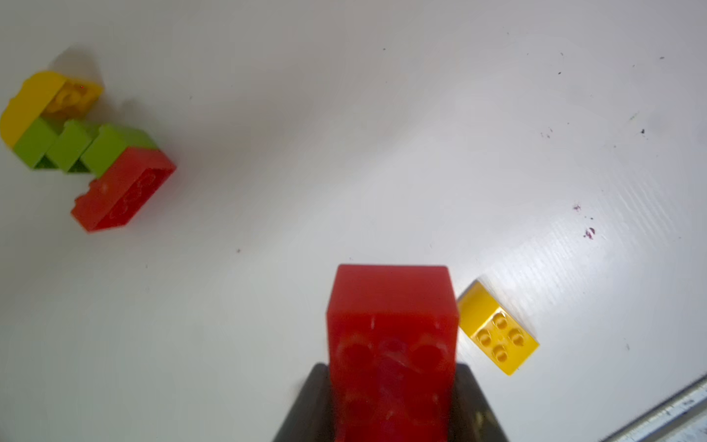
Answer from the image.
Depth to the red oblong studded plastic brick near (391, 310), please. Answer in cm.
Roughly 7.8cm.
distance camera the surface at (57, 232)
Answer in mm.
Roughly 299mm from the viewpoint.
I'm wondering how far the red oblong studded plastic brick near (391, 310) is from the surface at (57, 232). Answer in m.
It's about 0.333m.
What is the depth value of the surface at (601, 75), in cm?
About 21.4cm from the camera.
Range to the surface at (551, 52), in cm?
21.8cm from the camera.
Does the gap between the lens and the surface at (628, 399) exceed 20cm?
Yep.
